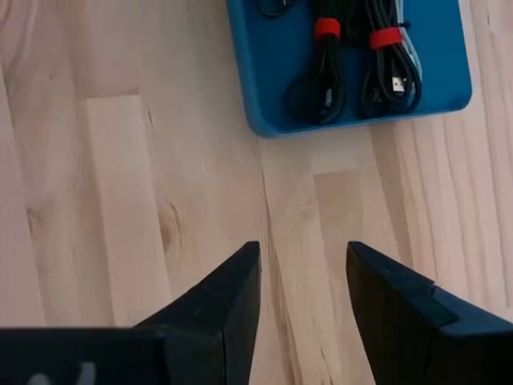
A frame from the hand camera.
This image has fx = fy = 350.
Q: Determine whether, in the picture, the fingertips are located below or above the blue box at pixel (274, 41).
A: below
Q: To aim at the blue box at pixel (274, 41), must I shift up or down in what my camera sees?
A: up
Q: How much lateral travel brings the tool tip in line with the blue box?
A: left 1.2 centimetres
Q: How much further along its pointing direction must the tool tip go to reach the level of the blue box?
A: ~23.9 centimetres
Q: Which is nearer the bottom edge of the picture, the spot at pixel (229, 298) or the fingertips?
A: the spot at pixel (229, 298)
